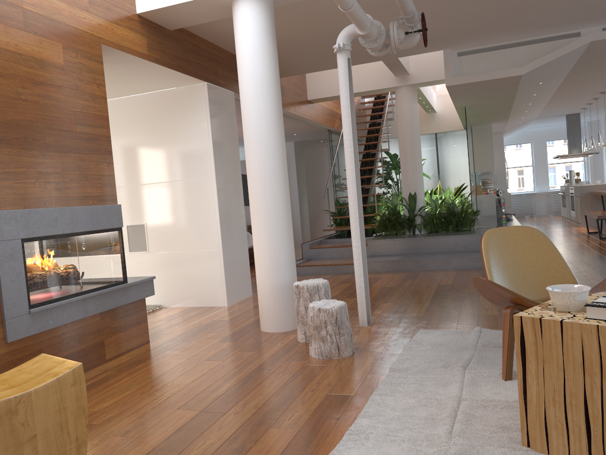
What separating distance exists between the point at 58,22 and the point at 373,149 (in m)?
7.34

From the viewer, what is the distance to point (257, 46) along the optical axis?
158 inches

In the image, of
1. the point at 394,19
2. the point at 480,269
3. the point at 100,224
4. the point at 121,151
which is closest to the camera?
the point at 100,224

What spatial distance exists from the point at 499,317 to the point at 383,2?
2.88 metres

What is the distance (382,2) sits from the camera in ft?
15.3

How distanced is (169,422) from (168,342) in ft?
5.29

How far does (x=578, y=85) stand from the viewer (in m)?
8.72

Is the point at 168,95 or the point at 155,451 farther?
the point at 168,95

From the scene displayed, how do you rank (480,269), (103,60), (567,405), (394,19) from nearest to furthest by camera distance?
(567,405) → (103,60) → (394,19) → (480,269)

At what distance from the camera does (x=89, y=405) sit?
286cm

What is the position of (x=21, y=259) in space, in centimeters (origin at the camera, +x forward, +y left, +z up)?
(303, 163, -19)

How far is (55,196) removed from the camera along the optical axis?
10.9ft

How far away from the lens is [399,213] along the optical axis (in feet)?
26.1

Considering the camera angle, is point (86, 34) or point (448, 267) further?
point (448, 267)

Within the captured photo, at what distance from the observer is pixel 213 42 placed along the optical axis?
5.40 metres

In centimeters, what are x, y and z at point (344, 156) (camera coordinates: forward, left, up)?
(1058, -83, 143)

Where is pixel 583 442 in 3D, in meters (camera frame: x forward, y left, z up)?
(1.81, -0.97, -0.74)

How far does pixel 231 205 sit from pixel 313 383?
3.02 m

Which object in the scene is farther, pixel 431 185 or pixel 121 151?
pixel 431 185

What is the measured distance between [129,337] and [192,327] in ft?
2.37

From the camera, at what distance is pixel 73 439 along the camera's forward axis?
2.10 metres

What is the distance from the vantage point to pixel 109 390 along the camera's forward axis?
10.1 ft

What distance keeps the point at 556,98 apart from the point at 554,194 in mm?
6028
